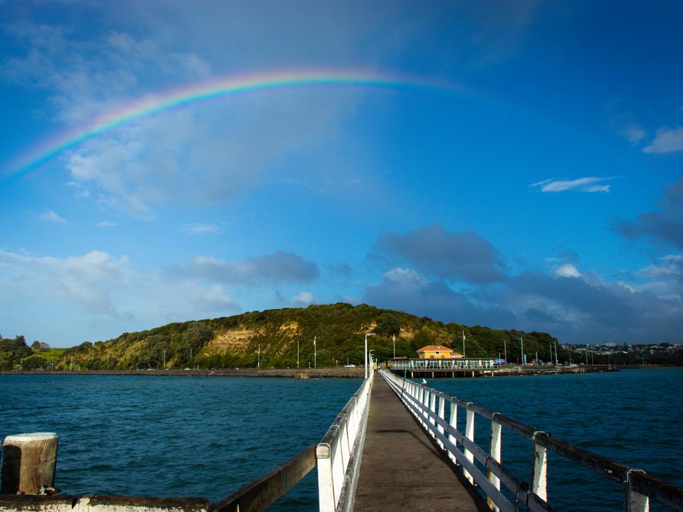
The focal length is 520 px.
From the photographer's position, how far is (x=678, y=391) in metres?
78.2

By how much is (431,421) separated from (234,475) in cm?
939

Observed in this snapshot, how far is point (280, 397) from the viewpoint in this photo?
65532mm

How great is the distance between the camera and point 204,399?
64.6 meters

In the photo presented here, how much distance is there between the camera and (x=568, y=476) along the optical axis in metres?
18.7

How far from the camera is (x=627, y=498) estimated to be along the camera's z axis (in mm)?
3212

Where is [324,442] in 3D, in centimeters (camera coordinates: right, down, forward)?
(-14, 160, 440)

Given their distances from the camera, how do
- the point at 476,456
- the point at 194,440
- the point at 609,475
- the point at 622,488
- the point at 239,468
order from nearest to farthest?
the point at 609,475, the point at 476,456, the point at 622,488, the point at 239,468, the point at 194,440

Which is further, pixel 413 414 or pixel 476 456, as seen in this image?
pixel 413 414

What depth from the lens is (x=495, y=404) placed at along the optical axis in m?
50.9

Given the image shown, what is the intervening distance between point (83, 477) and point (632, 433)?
29.7 metres

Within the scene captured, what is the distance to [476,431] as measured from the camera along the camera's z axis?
91.8ft

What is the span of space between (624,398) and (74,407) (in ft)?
205

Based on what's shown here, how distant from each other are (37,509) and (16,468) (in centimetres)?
397

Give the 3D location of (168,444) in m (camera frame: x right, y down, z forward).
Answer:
(-9.33, 10.20, 27.87)

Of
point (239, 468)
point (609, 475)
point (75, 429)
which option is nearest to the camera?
point (609, 475)

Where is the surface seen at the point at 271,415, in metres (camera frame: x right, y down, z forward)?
(-5.69, 13.01, 42.10)

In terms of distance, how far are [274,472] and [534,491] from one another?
2.59 meters

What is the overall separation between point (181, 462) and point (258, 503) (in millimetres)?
21525

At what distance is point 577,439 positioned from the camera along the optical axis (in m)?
27.7

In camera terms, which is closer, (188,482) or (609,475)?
(609,475)

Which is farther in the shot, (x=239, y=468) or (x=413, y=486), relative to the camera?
(x=239, y=468)

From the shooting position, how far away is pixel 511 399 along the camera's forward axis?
58588 millimetres
